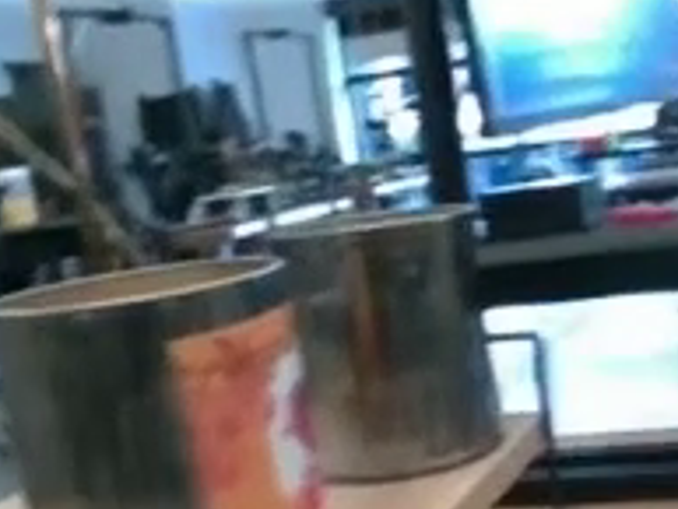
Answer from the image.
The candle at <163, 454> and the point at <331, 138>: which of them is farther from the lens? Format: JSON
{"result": "point at <331, 138>"}
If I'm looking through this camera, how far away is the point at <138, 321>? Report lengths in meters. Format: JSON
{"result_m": 0.274}
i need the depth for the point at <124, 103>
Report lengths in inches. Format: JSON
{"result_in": 204.7}
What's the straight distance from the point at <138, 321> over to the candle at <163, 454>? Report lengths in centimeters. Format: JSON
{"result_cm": 3.2}
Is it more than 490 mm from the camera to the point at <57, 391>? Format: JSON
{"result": false}
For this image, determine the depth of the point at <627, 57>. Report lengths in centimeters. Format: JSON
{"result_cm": 145.9}
